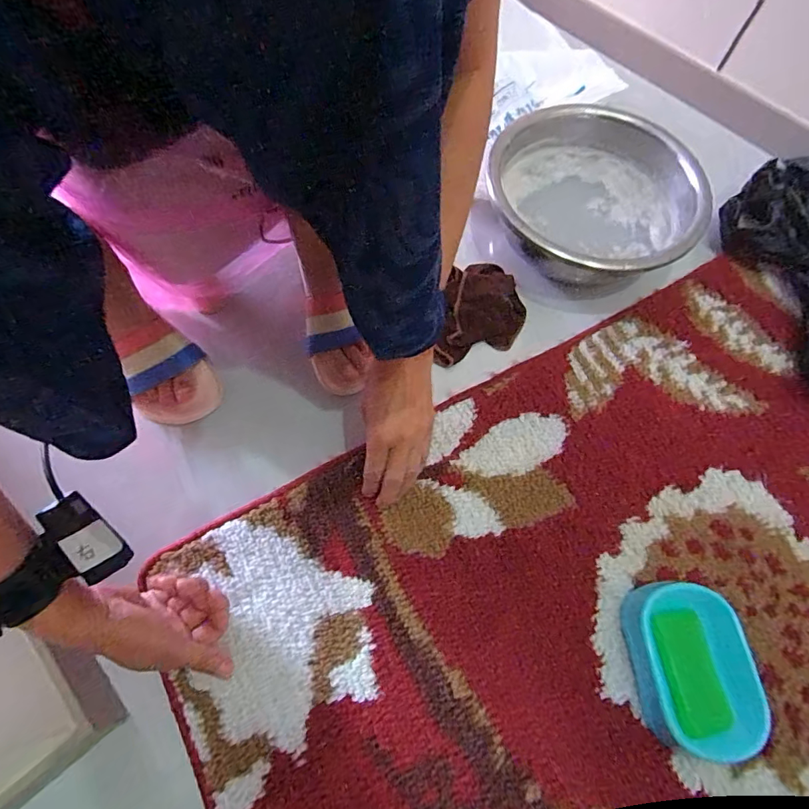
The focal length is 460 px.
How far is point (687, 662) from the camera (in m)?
0.425
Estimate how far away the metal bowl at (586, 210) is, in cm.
64.8
